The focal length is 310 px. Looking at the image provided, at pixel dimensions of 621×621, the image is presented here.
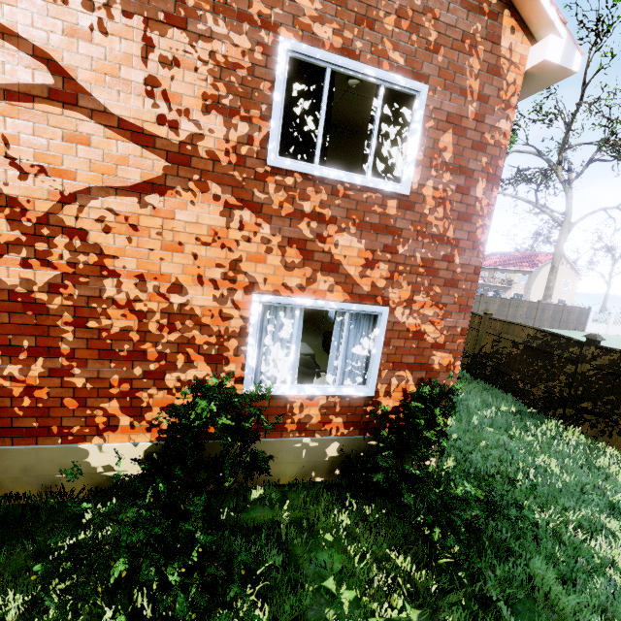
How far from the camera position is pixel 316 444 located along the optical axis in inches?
187

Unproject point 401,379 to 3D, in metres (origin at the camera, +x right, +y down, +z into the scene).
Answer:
(1.44, 1.10, 4.93)

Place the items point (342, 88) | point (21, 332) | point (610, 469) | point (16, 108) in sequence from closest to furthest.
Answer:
point (16, 108) < point (21, 332) < point (342, 88) < point (610, 469)

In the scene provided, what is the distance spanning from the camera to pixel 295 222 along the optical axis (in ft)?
13.3

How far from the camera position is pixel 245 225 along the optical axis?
3.89m

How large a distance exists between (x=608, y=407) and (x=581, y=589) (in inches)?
198

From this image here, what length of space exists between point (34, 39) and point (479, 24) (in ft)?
17.2

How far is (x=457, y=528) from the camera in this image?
326 centimetres

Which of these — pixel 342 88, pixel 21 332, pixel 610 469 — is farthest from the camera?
pixel 610 469

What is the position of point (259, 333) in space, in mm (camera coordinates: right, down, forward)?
(-715, 320, 4355)

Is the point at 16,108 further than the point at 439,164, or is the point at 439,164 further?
the point at 439,164

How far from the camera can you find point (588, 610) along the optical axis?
3.36 meters

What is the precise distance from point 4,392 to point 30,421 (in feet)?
1.45

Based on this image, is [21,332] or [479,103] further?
[479,103]

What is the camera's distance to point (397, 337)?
4766 mm

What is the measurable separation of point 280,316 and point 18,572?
3.69 metres

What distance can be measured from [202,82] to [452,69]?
3.29 m

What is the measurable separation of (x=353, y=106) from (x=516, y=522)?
738 centimetres

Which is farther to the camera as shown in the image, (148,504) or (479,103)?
(479,103)

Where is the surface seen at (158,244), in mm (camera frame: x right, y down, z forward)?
(-1800, -788, 3680)

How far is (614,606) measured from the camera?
345 centimetres

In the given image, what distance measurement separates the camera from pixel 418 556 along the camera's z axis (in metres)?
3.78

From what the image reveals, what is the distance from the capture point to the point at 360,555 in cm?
371
